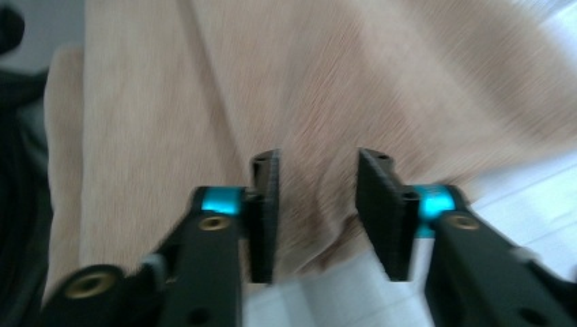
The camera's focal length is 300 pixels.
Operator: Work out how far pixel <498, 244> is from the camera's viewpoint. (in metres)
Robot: Roughly 0.061 metres.
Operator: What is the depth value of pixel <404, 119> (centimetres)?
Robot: Roughly 13.7 centimetres.
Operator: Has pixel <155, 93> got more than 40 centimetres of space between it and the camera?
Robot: No.
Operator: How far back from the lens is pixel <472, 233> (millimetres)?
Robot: Roughly 64 millimetres.
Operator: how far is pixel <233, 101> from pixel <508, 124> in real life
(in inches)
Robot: Roughly 5.3 inches.
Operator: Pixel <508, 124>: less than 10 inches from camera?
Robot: Yes.
